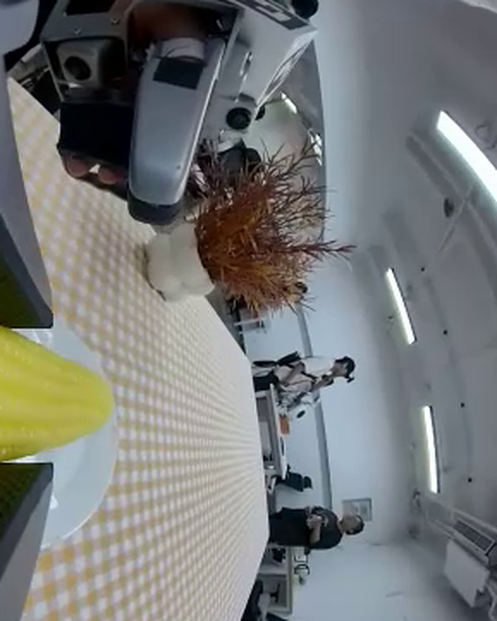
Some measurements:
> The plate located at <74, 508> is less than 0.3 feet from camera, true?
No.
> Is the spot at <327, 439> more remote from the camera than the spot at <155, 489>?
Yes.
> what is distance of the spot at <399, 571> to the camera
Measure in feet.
Approximately 7.9 feet.
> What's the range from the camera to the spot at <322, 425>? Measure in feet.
The spot at <322, 425> sits about 14.8 feet away.
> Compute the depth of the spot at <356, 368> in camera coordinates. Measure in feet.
Close to 15.5 feet.
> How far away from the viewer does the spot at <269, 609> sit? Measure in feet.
I'd estimate 6.0 feet.
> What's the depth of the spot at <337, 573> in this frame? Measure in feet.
Maybe 8.5 feet.
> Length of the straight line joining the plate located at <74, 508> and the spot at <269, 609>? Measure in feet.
Straight line: 12.2 feet.
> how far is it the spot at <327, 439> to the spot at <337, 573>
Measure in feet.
Close to 7.4 feet.
